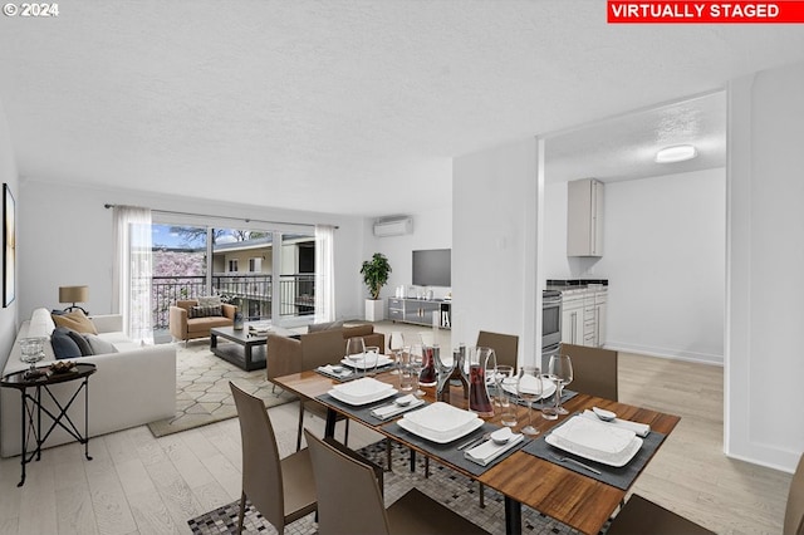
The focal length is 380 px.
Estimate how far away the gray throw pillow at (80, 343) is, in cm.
300.4
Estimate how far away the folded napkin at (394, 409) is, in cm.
153.9
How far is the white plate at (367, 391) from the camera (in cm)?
171.9
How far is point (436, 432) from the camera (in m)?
1.324
